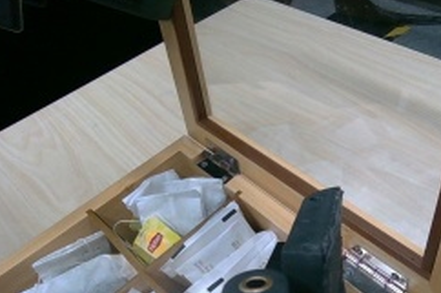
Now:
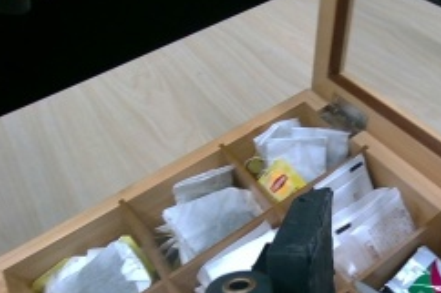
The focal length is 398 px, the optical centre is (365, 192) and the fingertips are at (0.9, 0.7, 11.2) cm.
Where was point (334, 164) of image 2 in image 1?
[210, 214]
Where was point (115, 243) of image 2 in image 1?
out of view
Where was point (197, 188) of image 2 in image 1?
[66, 261]
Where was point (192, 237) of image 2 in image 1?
out of view
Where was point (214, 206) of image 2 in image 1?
[79, 280]
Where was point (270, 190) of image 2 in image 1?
[148, 250]
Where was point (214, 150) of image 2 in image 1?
[81, 217]
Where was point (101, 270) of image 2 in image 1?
out of view
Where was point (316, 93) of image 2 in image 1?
[193, 139]
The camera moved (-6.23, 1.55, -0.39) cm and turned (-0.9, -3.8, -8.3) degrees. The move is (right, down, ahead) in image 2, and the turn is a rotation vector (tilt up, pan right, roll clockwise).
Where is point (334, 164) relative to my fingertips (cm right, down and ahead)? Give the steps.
Same point in image 1: (210, 214)
Lens distortion: small
Corrected for the turn = (210, 214) rotated by (0.9, 3.8, 8.3) degrees = (239, 187)
Disparity in x = 239 − 334 = -95 px
Pixels from centre = 239 − 365 = -126 px
Depth = (focal length × move right − pixels from centre × move ahead) / disparity = (398 × (-6.23) − (-126) × (-0.39)) / (-95) = (-2479.54 − 49.14) / (-95) = -2528.68 / (-95) = 26.6 cm
Right of the camera = (x − centre x) × depth / focal length = (334 − 365) × 26.6 / 398 = -2.1 cm
Down from the camera = (y − centre y) × depth / focal length = (164 − 192) × 26.6 / 398 = -1.9 cm
Offset = (right, down, depth) − fingertips = (-2.1, -1.9, 26.6) − (0.9, 0.7, 11.2) = (-3.0, -2.6, 15.4) cm
Between the fingers? no
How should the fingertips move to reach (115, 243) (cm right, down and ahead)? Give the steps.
Same point in image 1: out of view, so can't triangulate
Estimated depth ≈ 21.8 cm
Right of the camera = (x − centre x) × depth / focal length = (115 − 365) × 21.8 / 398 = -13.7 cm
Down from the camera = (y − centre y) × depth / focal length = (243 − 192) × 21.8 / 398 = 2.8 cm
Offset = (right, down, depth) − fingertips = (-13.7, 2.8, 21.8) − (0.9, 0.7, 11.2) = (-14.6, 2.1, 10.6) cm
Between the fingers? no
